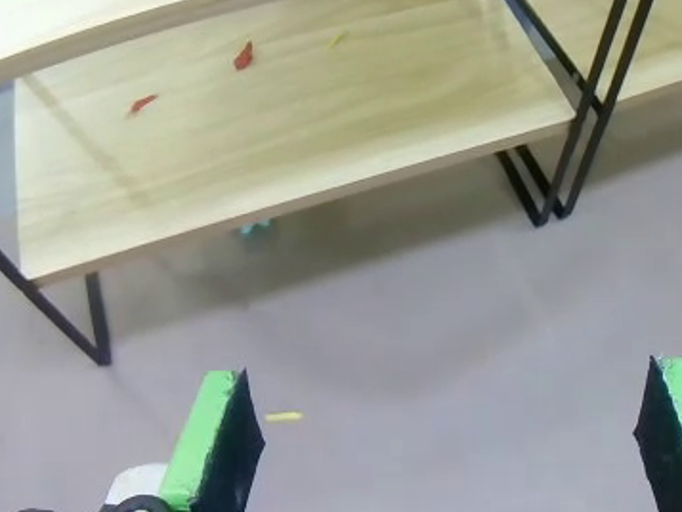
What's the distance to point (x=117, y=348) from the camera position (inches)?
about 22.6 in
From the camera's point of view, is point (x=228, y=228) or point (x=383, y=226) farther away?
point (x=383, y=226)
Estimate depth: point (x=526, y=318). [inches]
about 22.3 in
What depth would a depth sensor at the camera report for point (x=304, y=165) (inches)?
about 17.9 in
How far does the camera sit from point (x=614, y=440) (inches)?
about 20.3 in
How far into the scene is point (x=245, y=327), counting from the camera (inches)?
about 22.7 in
